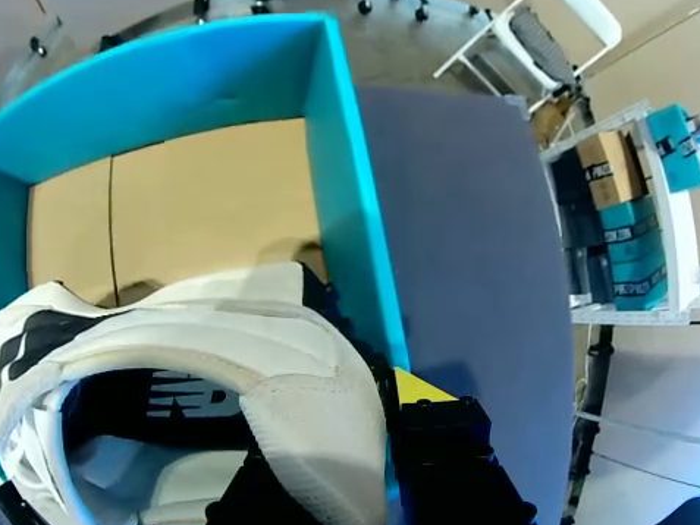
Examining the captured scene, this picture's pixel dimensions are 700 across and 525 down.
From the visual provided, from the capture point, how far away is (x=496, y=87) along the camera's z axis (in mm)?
1359

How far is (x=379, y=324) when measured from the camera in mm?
154

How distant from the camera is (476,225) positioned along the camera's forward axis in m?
0.324

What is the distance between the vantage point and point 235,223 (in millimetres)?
264

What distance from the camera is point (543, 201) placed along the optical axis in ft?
1.157

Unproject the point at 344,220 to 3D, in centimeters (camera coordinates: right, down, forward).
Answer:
(-0.4, -2.5, 18.7)

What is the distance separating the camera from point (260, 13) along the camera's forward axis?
1080mm

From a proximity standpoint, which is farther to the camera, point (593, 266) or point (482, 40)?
point (482, 40)

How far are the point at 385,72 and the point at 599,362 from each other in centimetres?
195.4

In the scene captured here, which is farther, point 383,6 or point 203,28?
point 383,6

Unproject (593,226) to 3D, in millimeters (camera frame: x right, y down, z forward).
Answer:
(988, -143, 969)

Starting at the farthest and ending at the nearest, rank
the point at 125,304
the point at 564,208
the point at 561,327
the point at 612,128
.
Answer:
the point at 564,208, the point at 612,128, the point at 561,327, the point at 125,304

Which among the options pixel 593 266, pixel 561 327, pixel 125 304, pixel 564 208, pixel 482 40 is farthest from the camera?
pixel 482 40

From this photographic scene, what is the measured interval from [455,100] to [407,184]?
145 millimetres

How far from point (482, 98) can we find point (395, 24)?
4.508 feet

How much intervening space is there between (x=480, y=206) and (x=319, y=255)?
193 millimetres

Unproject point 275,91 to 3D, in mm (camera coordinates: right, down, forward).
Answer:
(-66, -145, 231)

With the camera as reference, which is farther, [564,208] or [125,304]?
[564,208]

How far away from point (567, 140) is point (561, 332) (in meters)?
1.119

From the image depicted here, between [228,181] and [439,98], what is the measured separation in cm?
26.3

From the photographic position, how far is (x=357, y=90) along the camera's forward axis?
0.311 m

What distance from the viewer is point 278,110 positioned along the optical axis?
26.2 cm

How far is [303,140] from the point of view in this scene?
0.282 m
